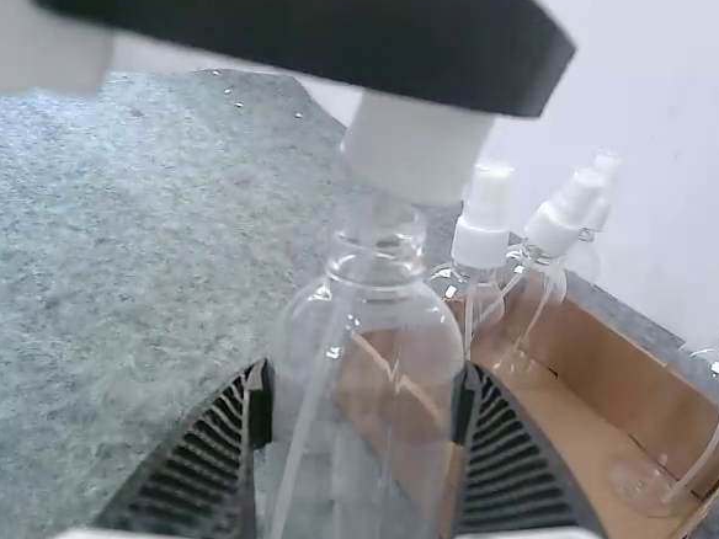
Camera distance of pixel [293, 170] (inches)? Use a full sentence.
Pixel [293, 170] has a depth from the camera of 20.9 inches.
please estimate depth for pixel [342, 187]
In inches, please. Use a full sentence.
Seen from the camera, pixel [342, 187] lies at a depth of 20.8 inches.
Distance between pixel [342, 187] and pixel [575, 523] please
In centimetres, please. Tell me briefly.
Straight-line distance, pixel [342, 187] to pixel [575, 523]: 46.5 centimetres.
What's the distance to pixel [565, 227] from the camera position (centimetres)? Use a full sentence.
The estimated depth of pixel [565, 227] from the camera is 25.5 centimetres.
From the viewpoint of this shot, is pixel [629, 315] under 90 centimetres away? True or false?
true
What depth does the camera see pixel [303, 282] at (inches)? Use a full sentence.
The range from the camera to pixel [303, 282] is 15.1 inches.
